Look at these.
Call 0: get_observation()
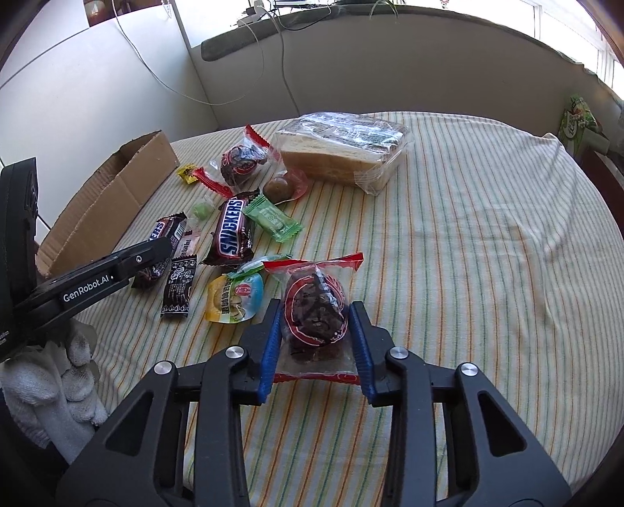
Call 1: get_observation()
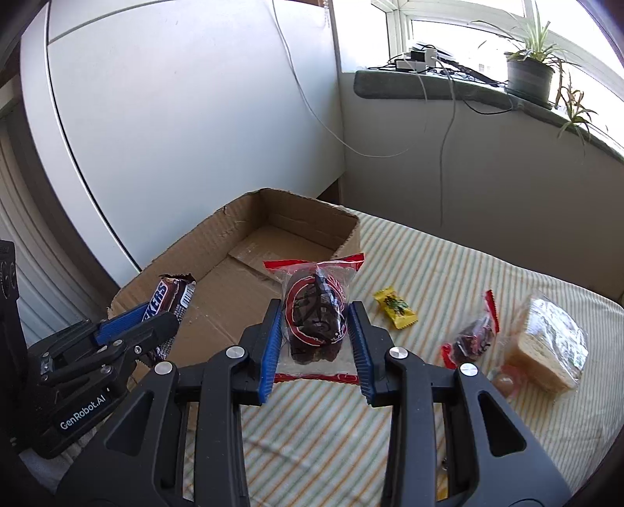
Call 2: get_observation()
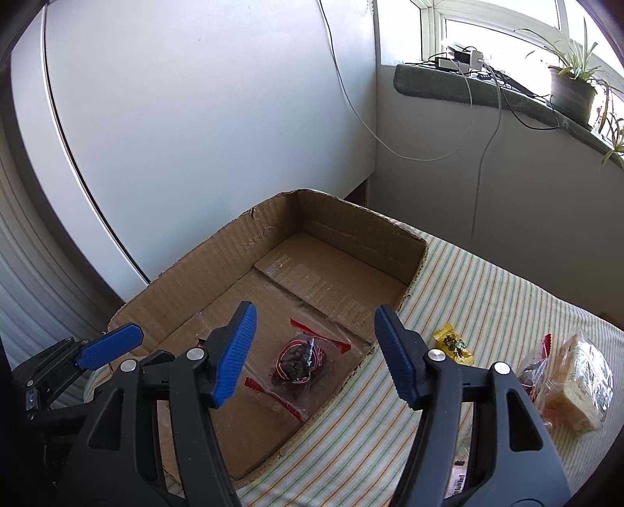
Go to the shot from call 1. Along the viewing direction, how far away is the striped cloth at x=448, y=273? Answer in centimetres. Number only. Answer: 25.2
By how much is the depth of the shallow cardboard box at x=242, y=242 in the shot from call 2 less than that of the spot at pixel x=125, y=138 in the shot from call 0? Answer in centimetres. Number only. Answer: 14.5
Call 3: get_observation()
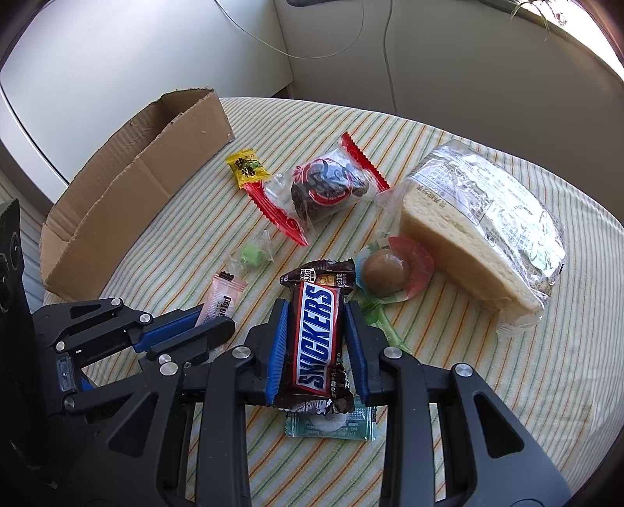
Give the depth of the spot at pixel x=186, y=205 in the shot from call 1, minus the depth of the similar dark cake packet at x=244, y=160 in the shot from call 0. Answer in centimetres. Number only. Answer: 11.1
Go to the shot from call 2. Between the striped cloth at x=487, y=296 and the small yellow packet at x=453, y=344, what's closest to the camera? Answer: small yellow packet
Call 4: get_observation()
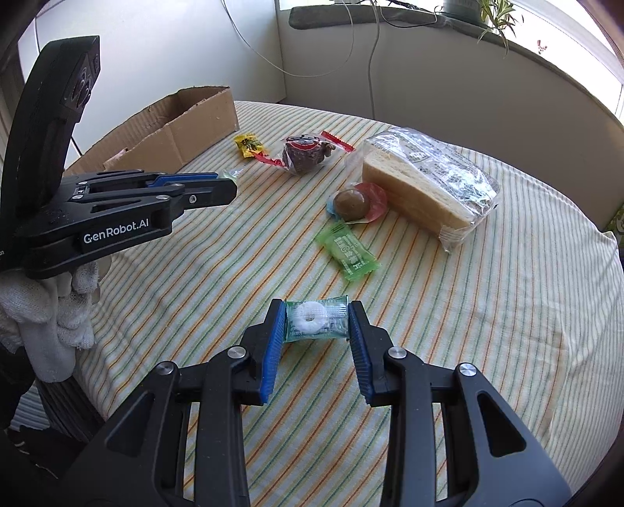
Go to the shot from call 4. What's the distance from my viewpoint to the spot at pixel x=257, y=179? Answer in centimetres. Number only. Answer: 22.0
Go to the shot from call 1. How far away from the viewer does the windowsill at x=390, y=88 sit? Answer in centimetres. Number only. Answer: 48.0
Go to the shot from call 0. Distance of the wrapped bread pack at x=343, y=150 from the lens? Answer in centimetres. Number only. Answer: 18.0
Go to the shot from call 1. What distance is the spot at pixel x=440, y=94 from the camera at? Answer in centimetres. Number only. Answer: 41.8
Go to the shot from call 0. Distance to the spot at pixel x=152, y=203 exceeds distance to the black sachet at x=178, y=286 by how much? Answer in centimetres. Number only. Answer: 10.6
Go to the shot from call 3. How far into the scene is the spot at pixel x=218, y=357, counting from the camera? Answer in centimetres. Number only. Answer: 7.3
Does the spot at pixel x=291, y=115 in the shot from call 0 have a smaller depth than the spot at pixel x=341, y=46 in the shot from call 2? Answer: No.
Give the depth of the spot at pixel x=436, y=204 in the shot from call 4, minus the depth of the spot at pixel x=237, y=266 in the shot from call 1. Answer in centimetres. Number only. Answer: -15.2
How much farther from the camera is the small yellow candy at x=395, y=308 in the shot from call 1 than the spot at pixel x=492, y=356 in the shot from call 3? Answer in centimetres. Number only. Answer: 12.3
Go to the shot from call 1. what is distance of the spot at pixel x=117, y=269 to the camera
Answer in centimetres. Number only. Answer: 24.5
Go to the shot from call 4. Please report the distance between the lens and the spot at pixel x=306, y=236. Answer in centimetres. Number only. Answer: 17.7
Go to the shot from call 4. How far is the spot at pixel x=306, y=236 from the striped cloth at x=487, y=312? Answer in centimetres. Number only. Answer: 14.1
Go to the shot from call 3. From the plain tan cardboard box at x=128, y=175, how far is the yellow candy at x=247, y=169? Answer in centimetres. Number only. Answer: 10.6
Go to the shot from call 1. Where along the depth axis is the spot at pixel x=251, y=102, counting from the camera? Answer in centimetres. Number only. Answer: 35.9
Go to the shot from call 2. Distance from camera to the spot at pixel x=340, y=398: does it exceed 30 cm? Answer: No.
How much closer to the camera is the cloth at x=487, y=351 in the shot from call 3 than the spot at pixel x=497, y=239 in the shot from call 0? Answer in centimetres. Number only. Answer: 3.8
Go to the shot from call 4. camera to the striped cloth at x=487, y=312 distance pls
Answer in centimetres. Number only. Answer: 12.6
